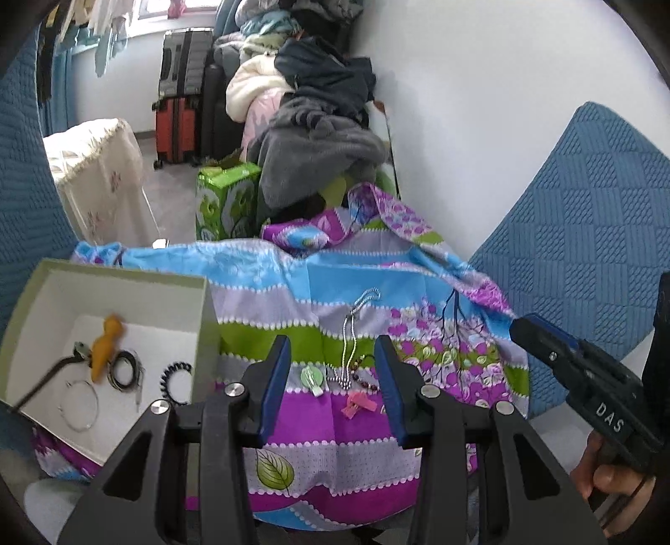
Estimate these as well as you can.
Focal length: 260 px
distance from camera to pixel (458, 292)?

about 17.0 in

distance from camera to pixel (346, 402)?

about 10.6 in

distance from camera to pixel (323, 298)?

about 14.3 in

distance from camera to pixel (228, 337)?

about 11.0 in

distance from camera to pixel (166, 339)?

about 10.0 in

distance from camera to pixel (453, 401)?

about 2.8 in

